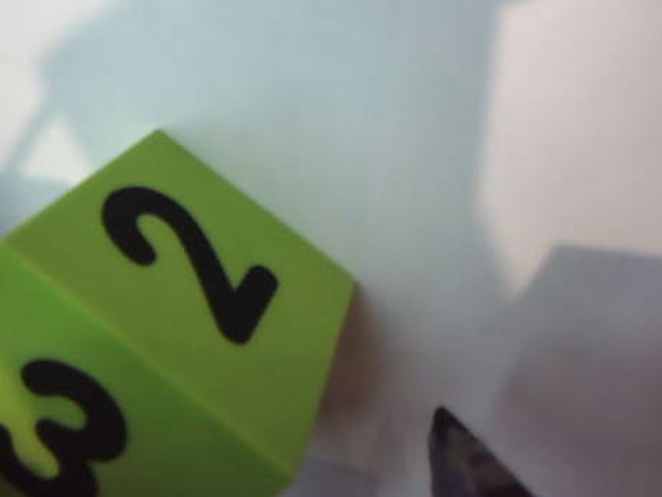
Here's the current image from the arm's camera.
what's the in-plane offset to the green block at <135, 361> from the tool tip's line
A rough figure will do.

Left: 0.00 meters, up: 0.02 meters

How far from the camera would you say the green block at <135, 361> is? A rough figure will do.

0.08 meters

